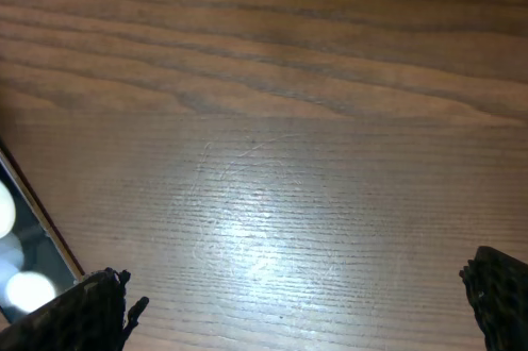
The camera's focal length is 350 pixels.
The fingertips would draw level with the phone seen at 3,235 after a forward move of 122 mm.
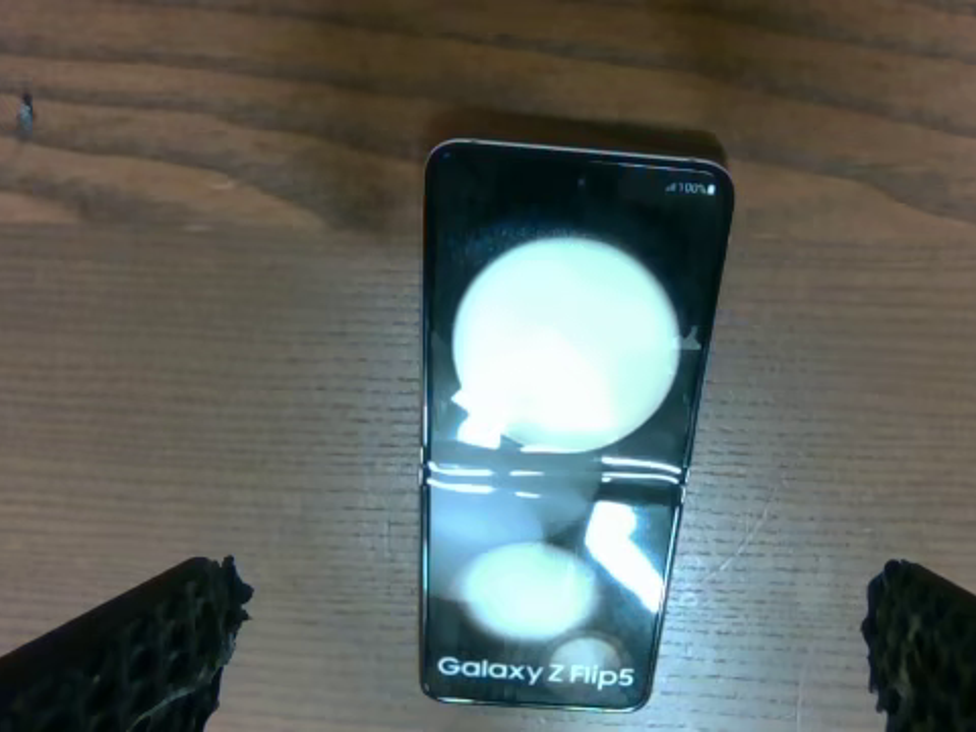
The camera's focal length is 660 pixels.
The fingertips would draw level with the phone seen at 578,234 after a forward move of 79 mm.
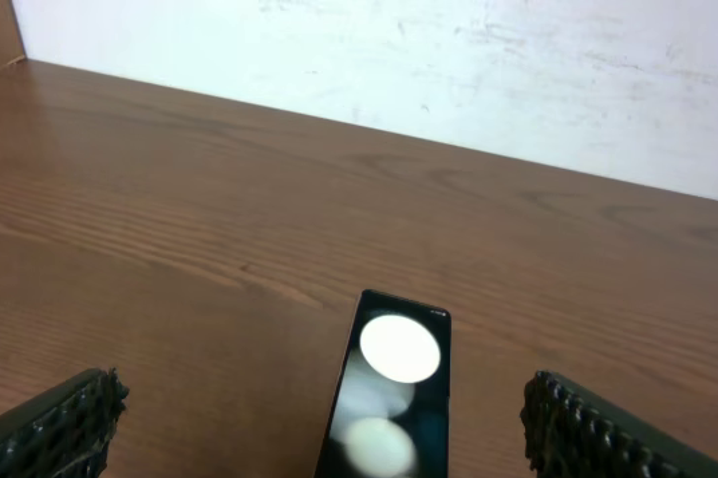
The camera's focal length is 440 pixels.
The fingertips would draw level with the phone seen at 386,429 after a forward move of 105 mm.
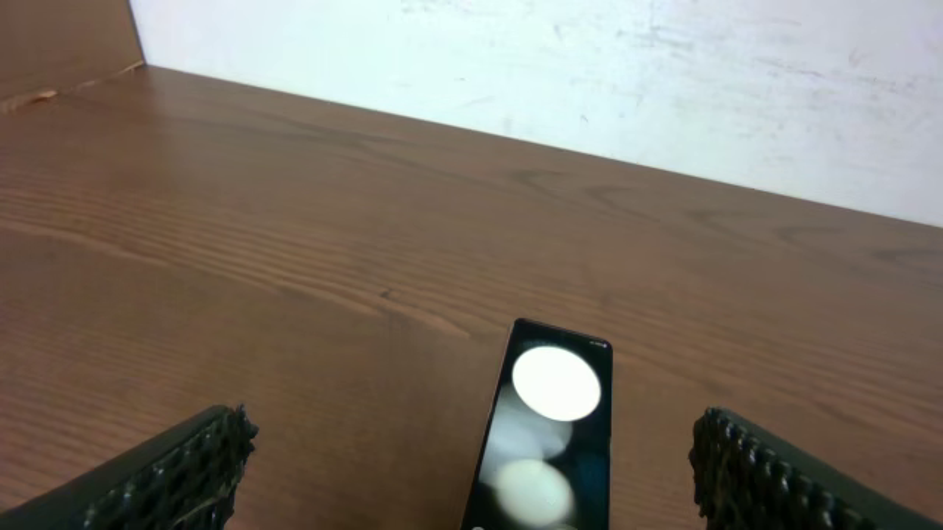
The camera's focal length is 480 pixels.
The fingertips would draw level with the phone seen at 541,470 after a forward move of 106 mm.
